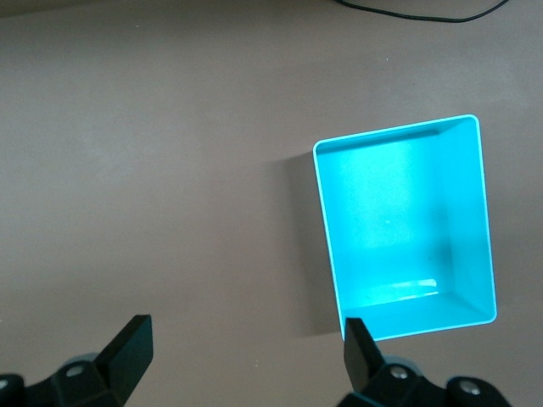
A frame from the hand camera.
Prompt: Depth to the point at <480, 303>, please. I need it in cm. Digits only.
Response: 53.6

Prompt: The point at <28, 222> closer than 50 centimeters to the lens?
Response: No.

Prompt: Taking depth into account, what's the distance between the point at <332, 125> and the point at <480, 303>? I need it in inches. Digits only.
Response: 15.1

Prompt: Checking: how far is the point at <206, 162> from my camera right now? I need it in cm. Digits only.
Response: 57.3

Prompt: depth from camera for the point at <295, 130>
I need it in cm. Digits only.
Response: 56.3

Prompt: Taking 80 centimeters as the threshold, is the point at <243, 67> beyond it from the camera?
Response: No.

